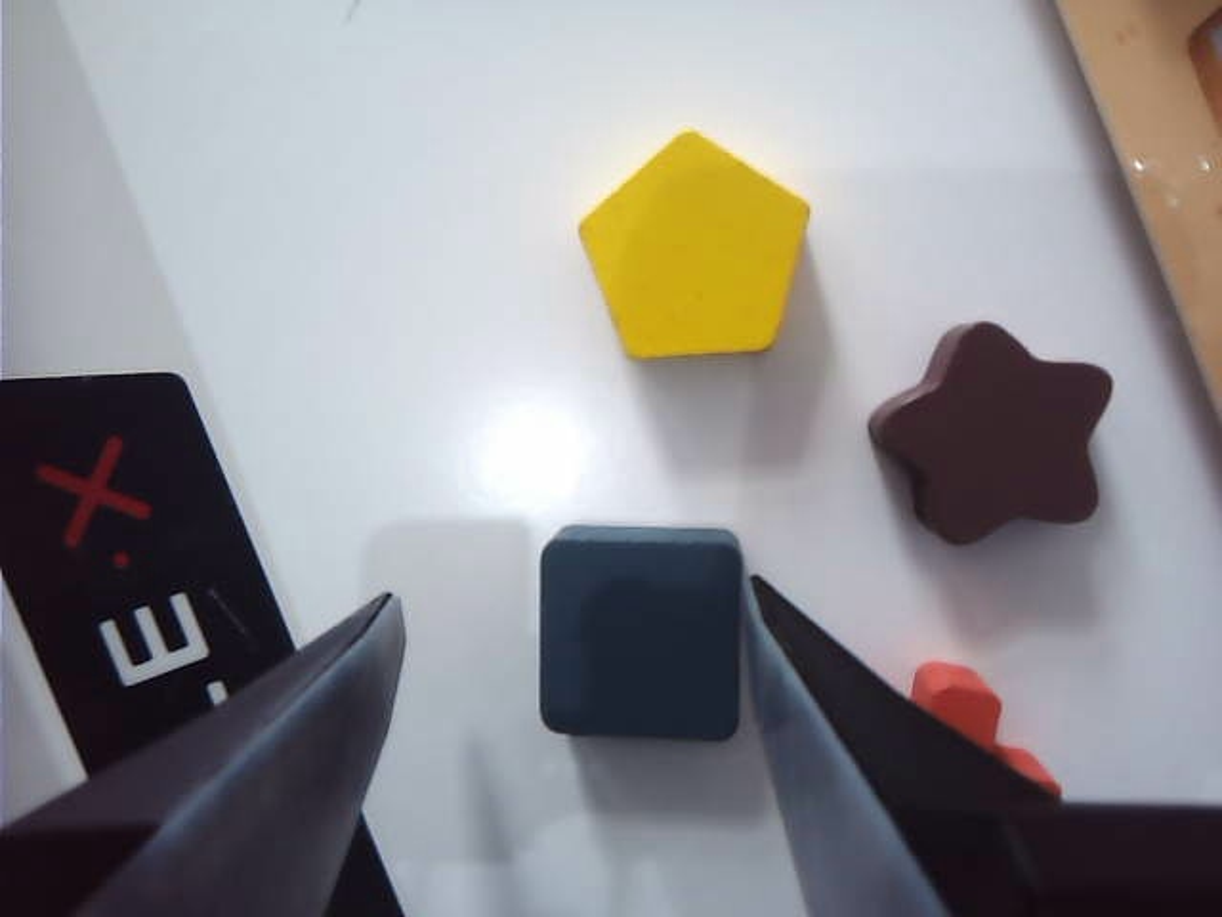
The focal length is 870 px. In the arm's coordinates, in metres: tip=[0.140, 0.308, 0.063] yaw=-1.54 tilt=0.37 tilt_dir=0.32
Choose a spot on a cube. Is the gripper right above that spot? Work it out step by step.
Cube: pixel (644, 633)
Spot straight below the gripper: (572, 606)
Offset right in the image ≈ 0.012 m
Offset up in the image ≈ -0.003 m
Image right, in the arm's axes = (cos(yaw), sin(yaw)) = (cos(-1.54), sin(-1.54)) = (0.031, -1.000)
Image up, in the arm's axes = (-sin(yaw), cos(yaw)) = (1.000, 0.031)
Move = offset right × image right + offset up × image up = 0.012 × (0.031, -1.000) + (-0.003) × (1.000, 0.031) = (-0.003, -0.012) m
New position = tip + move = (0.140, 0.308) + (-0.003, -0.012) = (0.137, 0.296) m
Distance to move = √((-0.003)² + (-0.012)²) = 0.012 m
Lined up (within 0.02 m)? 0.012 < 0.02, so yes
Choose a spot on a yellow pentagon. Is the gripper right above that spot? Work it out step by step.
Yellow pentagon: pixel (692, 247)
Spot straight below the gripper: (572, 606)
Offset right in the image ≈ 0.014 m
Offset up in the image ≈ 0.058 m
Image right, in the arm's axes = (cos(yaw), sin(yaw)) = (cos(-1.54), sin(-1.54)) = (0.031, -1.000)
Image up, in the arm's axes = (-sin(yaw), cos(yaw)) = (1.000, 0.031)
Move = offset right × image right + offset up × image up = 0.014 × (0.031, -1.000) + 0.058 × (1.000, 0.031) = (0.058, -0.012) m
New position = tip + move = (0.140, 0.308) + (0.058, -0.012) = (0.198, 0.296) m
Distance to move = √(0.058² + (-0.012)²) = 0.059 m
Lined up (within 0.02 m)? 0.059 ≥ 0.02, so no
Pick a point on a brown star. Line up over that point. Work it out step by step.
Brown star: pixel (993, 430)
Spot straight below the gripper: (572, 606)
Offset right in the image ≈ 0.061 m
Offset up in the image ≈ 0.033 m
Image right, in the arm's axes = (cos(yaw), sin(yaw)) = (cos(-1.54), sin(-1.54)) = (0.031, -1.000)
Image up, in the arm's axes = (-sin(yaw), cos(yaw)) = (1.000, 0.031)
Move = offset right × image right + offset up × image up = 0.061 × (0.031, -1.000) + 0.033 × (1.000, 0.031) = (0.035, -0.060) m
New position = tip + move = (0.140, 0.308) + (0.035, -0.060) = (0.175, 0.248) m
Distance to move = √(0.035² + (-0.060)²) = 0.069 m
Lined up before moving (within 0.02 m)? 0.069 ≥ 0.02, so no
